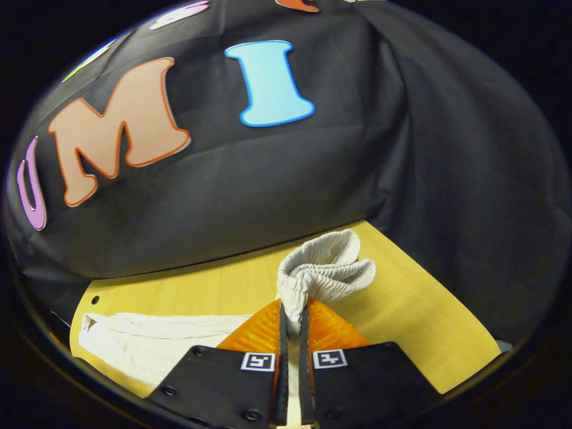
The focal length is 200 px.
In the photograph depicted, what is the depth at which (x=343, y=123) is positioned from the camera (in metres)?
0.364

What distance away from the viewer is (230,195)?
37.0 centimetres

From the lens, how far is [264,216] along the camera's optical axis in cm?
41.5

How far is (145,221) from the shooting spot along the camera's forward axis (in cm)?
34.6

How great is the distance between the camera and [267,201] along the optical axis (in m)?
0.397

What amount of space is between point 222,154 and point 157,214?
0.204 meters

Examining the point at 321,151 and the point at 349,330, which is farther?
the point at 321,151

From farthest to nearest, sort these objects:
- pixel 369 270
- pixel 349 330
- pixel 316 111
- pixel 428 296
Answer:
pixel 316 111, pixel 428 296, pixel 369 270, pixel 349 330

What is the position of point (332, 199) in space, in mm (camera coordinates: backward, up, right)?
(-447, 42, 112)

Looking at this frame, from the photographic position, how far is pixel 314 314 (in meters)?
0.100

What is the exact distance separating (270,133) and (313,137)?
0.088 meters

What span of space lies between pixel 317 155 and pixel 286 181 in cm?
9.2

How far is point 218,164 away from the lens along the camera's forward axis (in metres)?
0.337

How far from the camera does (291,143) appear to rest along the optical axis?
354 millimetres

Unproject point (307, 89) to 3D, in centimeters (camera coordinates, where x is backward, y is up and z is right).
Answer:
(-30.8, 28.8, 4.2)

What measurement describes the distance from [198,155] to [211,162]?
30 mm

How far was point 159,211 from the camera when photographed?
346mm

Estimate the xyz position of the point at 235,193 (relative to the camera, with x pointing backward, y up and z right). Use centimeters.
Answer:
(-37.1, 4.8, -10.1)

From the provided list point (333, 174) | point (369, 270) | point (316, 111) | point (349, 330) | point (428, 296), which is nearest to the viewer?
point (349, 330)

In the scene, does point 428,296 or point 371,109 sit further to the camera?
point 371,109

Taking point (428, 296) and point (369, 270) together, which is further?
point (428, 296)

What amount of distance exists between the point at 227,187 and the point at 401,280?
411mm

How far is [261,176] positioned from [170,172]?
186 mm
